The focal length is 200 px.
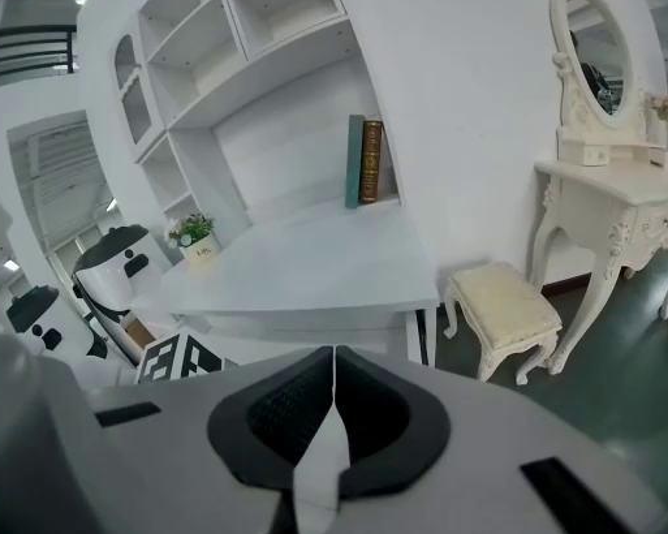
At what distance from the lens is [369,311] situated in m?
0.249

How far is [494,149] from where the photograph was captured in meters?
0.530

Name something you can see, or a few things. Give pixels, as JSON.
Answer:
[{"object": "ornate white dressing table", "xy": [623, 201]}]

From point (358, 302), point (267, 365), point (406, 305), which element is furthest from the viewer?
point (358, 302)

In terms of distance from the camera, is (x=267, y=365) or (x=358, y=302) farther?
(x=358, y=302)

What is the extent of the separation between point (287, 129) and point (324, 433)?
0.888 m

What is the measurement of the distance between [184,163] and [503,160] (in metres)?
1.198

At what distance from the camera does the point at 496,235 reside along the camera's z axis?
27.85 inches

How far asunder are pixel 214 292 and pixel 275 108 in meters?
0.696

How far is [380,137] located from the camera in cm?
44.2

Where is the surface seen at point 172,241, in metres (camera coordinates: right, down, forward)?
(-0.542, -0.078, 0.553)

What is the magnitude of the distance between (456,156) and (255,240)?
78.3cm

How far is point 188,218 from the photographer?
1.976 ft

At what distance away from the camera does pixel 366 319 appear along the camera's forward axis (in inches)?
13.83

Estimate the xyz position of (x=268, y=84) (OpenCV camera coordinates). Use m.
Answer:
(-0.232, -0.634, 0.511)

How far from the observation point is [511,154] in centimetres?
52.0

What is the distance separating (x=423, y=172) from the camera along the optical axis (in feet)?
2.130

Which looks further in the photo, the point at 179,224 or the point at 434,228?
the point at 434,228
